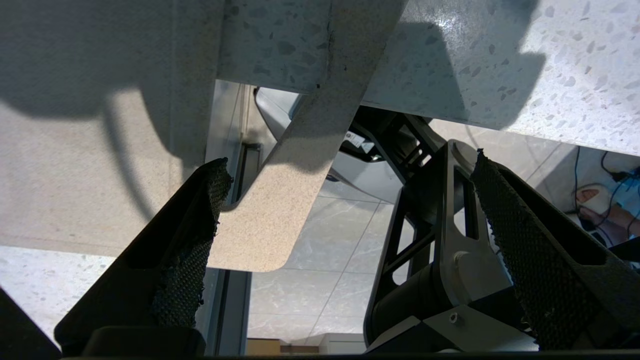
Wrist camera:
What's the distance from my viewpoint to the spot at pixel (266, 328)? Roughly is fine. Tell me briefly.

About 347 centimeters from the camera.

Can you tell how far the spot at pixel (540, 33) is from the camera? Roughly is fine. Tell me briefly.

That's 10 centimeters.

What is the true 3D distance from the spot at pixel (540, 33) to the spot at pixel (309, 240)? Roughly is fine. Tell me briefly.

Roughly 206 centimeters in a straight line.

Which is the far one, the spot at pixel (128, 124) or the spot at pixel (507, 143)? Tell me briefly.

The spot at pixel (507, 143) is the more distant one.

